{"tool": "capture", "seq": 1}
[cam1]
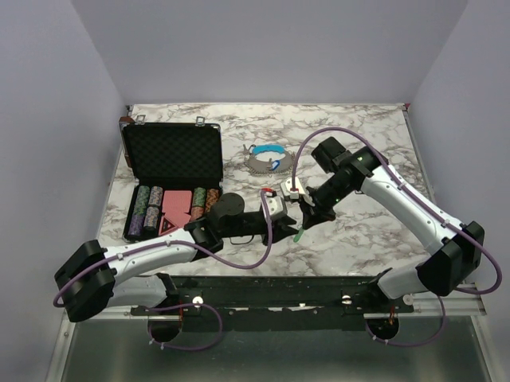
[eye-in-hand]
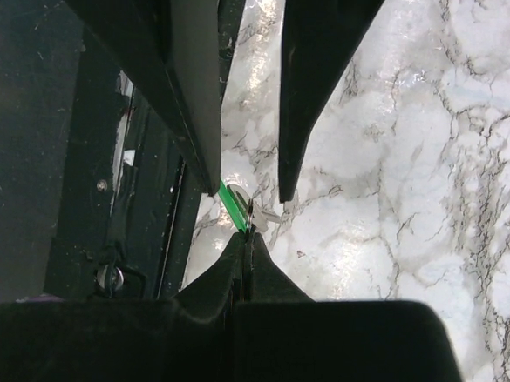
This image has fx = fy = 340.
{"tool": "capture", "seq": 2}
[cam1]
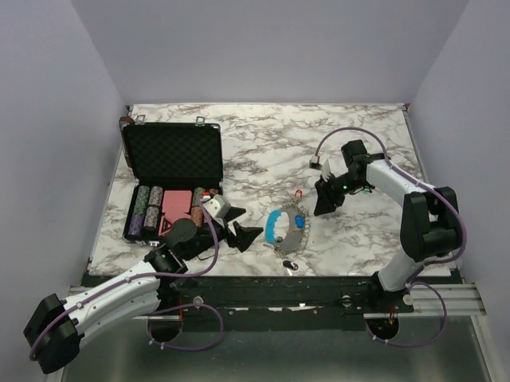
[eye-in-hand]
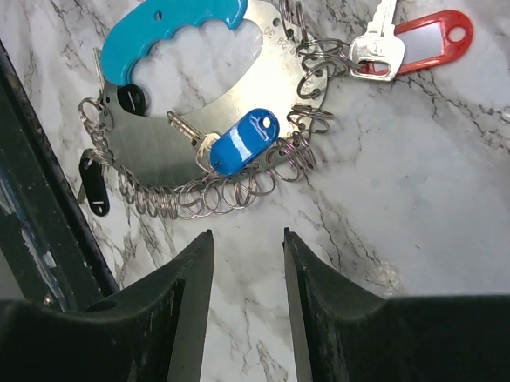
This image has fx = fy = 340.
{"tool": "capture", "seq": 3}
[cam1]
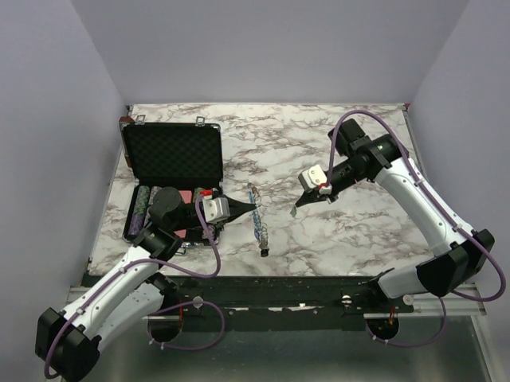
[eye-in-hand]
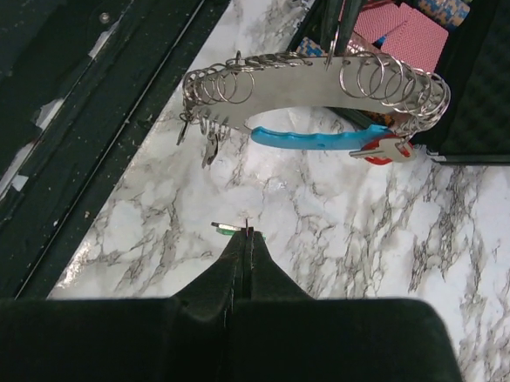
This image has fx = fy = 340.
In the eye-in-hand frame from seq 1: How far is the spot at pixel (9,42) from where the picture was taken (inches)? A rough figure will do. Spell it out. fourteen inches
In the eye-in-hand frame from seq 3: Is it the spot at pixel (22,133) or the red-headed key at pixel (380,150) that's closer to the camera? the red-headed key at pixel (380,150)
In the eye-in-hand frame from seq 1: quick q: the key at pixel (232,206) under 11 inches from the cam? yes
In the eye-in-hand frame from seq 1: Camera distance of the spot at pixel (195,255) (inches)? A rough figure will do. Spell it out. fourteen inches
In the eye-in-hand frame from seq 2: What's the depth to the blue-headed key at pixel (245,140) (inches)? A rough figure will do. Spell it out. eight inches
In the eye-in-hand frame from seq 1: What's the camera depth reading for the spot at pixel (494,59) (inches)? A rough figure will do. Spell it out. eleven inches
